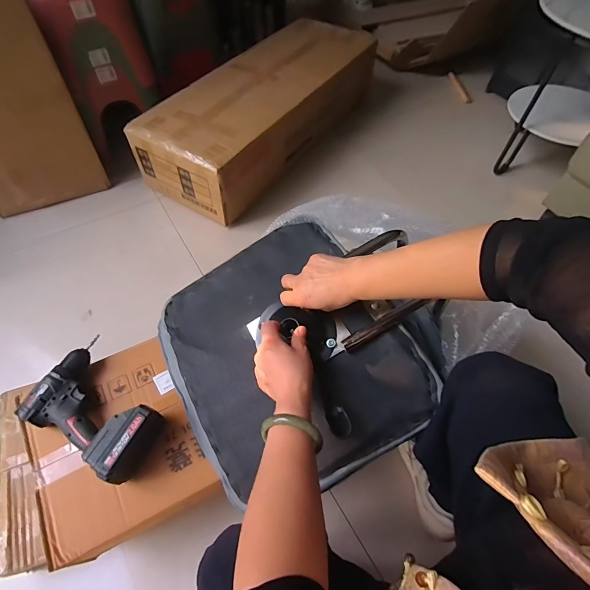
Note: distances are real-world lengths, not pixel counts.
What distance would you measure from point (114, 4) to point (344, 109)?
0.887 metres

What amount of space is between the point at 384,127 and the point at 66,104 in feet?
4.381

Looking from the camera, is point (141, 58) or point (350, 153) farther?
point (350, 153)

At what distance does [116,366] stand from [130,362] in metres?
0.026

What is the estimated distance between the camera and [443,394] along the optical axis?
48.7 cm

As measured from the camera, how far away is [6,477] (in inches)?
25.57

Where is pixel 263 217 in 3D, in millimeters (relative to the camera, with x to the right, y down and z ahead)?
(-118, -273, 1279)

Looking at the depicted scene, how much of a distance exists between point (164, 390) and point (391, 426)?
39.5 cm

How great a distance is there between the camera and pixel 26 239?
3.733 ft

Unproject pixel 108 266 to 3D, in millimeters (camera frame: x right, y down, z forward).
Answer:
(-587, -86, 1077)

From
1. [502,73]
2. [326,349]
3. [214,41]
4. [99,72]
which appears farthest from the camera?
[502,73]

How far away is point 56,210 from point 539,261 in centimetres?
139.7

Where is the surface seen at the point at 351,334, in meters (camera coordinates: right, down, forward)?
(0.084, 0.062, 0.536)

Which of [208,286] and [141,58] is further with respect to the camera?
[141,58]

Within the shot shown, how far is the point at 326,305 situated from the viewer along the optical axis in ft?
1.615

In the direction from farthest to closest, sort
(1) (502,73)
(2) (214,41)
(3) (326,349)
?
(1) (502,73)
(2) (214,41)
(3) (326,349)

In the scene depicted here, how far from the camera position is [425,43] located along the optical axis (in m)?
1.754

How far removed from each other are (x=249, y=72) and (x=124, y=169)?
59.6cm

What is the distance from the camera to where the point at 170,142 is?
41.86 inches

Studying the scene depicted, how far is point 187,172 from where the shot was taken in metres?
1.107

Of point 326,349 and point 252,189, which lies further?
point 252,189

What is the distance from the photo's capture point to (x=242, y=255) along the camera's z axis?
0.653 metres

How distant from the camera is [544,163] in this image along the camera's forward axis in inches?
72.18
